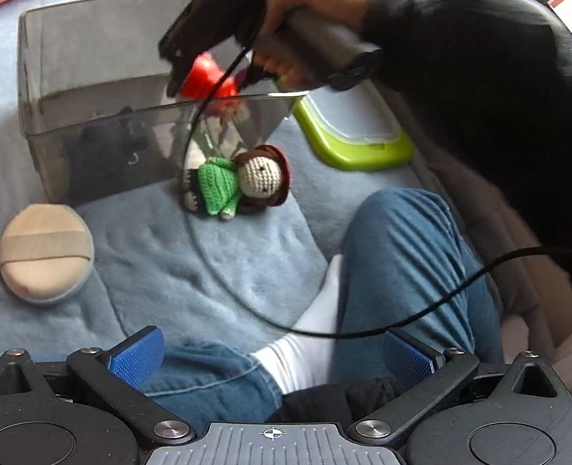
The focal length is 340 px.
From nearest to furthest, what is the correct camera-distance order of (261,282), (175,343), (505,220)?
(175,343), (261,282), (505,220)

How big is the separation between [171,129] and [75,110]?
8.16 inches

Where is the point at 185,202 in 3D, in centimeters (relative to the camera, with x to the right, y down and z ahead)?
(-12.1, -3.6, 39.7)

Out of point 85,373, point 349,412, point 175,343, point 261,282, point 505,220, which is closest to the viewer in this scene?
point 85,373

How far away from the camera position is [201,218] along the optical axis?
15.75 inches

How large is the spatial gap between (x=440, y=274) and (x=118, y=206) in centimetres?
38.8

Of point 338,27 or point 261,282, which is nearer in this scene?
point 338,27

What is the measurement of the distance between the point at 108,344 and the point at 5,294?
5.05 inches

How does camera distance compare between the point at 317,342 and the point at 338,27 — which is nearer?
the point at 338,27

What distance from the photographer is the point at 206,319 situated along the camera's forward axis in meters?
0.358

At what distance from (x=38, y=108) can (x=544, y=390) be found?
546mm

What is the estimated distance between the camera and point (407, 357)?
0.110 meters

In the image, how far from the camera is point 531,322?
0.571 meters

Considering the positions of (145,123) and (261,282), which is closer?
(145,123)

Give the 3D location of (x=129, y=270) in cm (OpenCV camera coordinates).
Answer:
(-16.9, 4.1, 34.0)

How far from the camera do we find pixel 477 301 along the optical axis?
44.7 cm

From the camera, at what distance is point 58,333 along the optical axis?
27.9 cm

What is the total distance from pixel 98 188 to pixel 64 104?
172 millimetres

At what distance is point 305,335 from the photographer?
38.3 cm

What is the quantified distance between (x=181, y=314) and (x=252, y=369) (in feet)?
0.331

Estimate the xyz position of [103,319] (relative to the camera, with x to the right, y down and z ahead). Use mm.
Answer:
(-189, 90, 309)

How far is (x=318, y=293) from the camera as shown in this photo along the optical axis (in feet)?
1.420

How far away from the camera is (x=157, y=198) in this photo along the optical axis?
0.385 m
